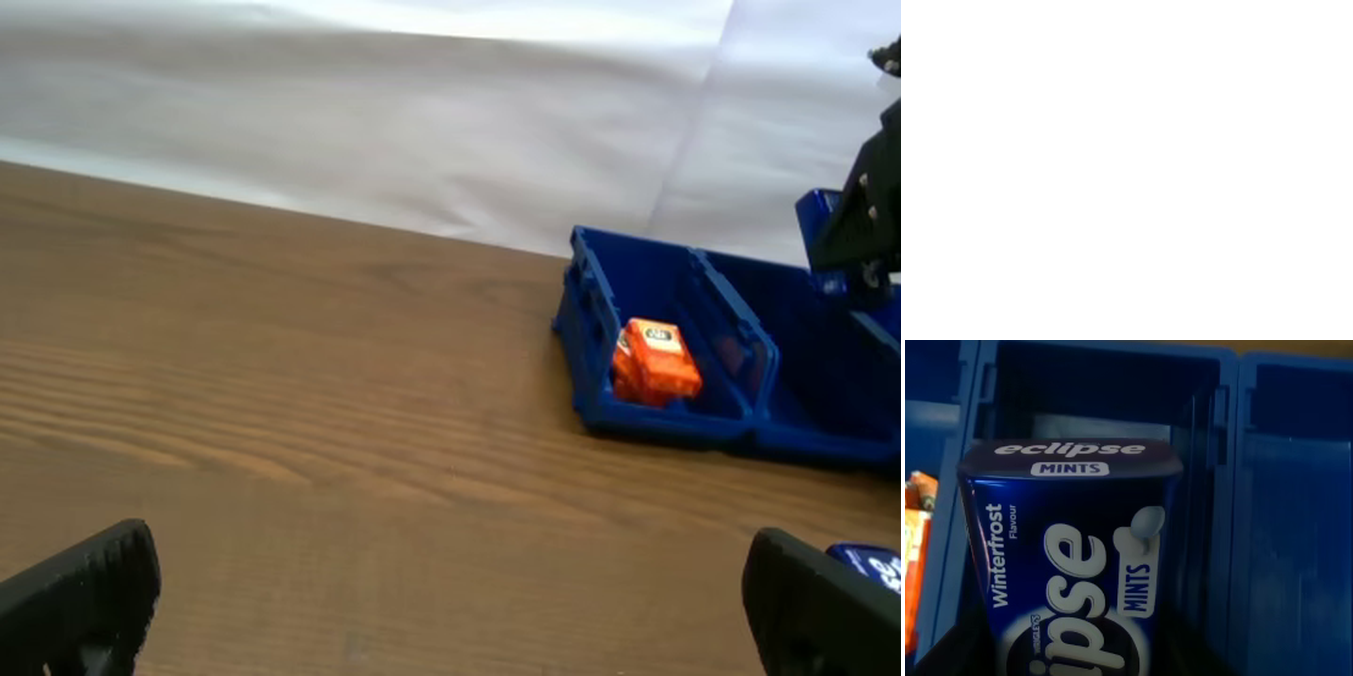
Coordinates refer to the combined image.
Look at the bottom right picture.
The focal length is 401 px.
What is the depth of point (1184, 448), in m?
0.187
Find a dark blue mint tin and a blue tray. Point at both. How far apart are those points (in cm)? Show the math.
Dark blue mint tin: pixel (1073, 556), depth ≈ 6.3 cm
Blue tray: pixel (1230, 369), depth ≈ 15.3 cm
Gap across the image ≈ 7.9 cm
Depth gap = 15.3 - 6.3 = 9.0 cm
Straight-line distance = √(gap across the image² + depth gap²) = √(7.9² + 9.0²) = 12.0 cm
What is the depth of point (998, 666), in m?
0.070
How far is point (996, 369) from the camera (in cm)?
16.0
